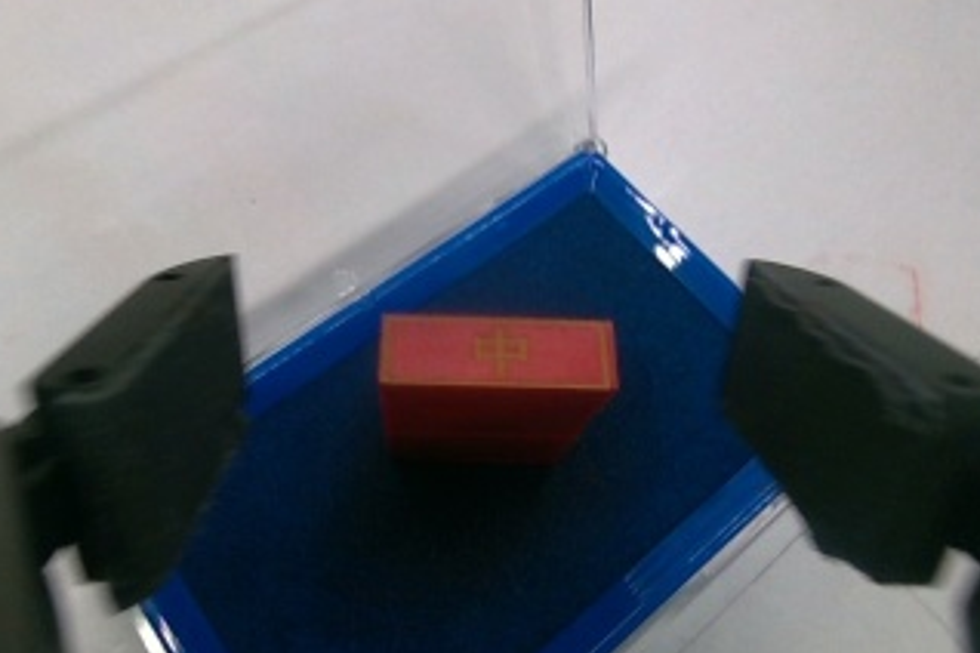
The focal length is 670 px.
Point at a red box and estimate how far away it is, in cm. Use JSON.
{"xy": [497, 386], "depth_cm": 9.2}
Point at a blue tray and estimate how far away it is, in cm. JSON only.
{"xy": [694, 531], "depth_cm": 12.4}
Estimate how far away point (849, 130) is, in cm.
18.2
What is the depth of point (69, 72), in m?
0.181
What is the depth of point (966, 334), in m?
0.158
